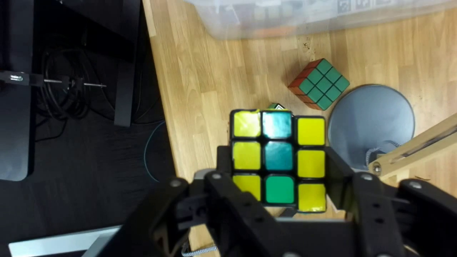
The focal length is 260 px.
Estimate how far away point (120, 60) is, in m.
1.014
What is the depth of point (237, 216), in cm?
8.9
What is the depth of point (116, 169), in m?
1.232
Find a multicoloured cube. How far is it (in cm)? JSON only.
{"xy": [319, 84], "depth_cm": 39.0}
